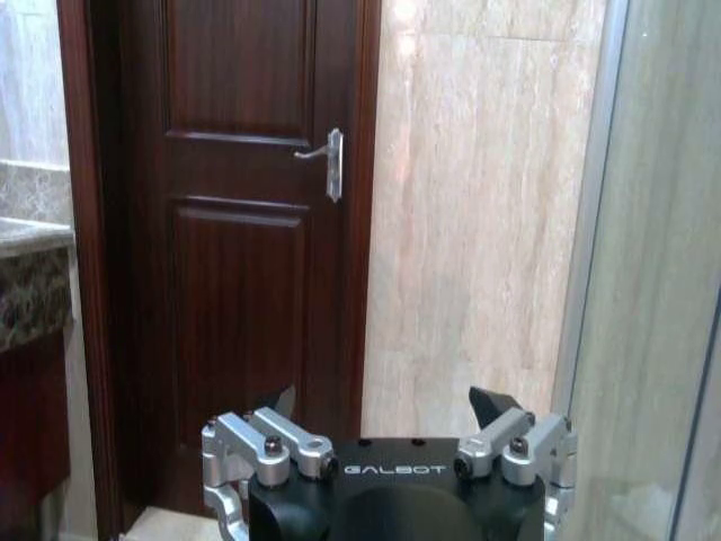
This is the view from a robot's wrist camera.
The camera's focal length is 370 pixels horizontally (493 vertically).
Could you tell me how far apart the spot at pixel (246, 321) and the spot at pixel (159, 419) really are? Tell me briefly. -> Looks like 409 millimeters.
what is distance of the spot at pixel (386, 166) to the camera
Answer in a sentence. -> It's about 893 millimeters away.
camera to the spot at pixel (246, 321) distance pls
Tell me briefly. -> 1106 millimeters or so.
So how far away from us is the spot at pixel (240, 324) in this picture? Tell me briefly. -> Depth: 1109 millimeters.
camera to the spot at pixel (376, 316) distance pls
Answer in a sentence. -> I'd estimate 949 millimeters.
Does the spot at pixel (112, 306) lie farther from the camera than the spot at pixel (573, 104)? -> yes
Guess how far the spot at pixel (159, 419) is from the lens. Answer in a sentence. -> That's 1191 millimeters.
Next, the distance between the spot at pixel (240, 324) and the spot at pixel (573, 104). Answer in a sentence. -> My estimate is 982 millimeters.
